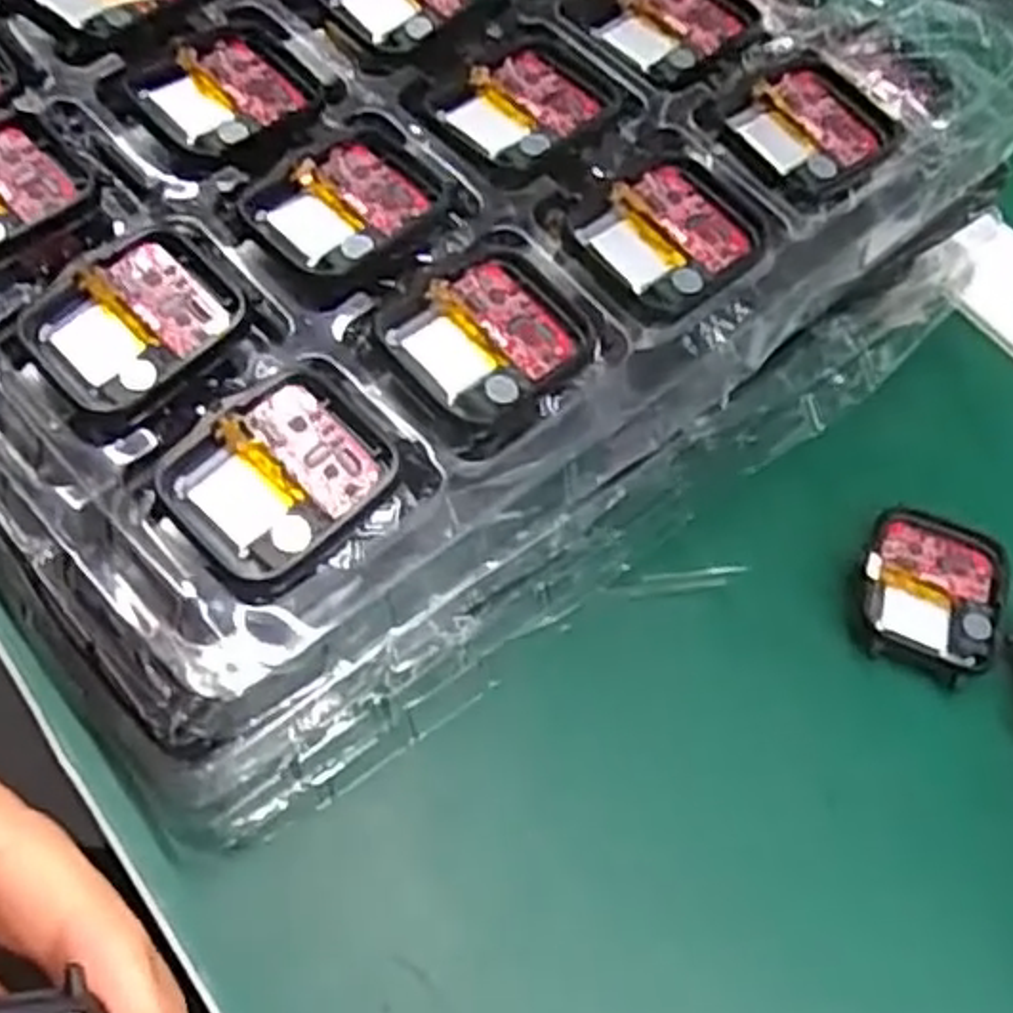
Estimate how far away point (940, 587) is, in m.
0.294
